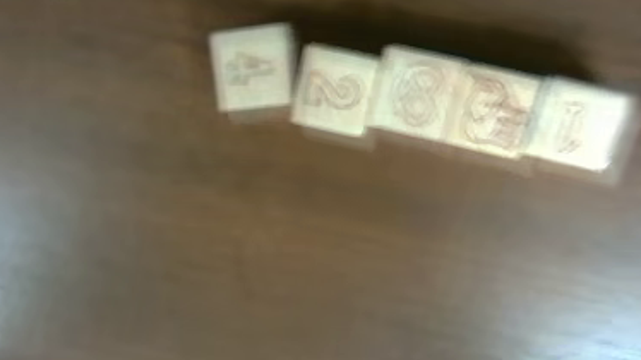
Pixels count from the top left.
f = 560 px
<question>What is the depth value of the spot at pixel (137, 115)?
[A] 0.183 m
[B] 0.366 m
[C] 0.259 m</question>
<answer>[C] 0.259 m</answer>
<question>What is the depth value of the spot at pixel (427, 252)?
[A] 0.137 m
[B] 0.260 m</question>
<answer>[B] 0.260 m</answer>
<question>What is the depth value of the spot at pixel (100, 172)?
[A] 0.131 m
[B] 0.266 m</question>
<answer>[B] 0.266 m</answer>
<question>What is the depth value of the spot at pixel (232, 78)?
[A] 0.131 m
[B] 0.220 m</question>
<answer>[B] 0.220 m</answer>
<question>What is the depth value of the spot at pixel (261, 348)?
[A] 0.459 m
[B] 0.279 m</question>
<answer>[B] 0.279 m</answer>
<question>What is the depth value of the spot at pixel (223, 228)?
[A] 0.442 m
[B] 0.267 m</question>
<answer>[B] 0.267 m</answer>
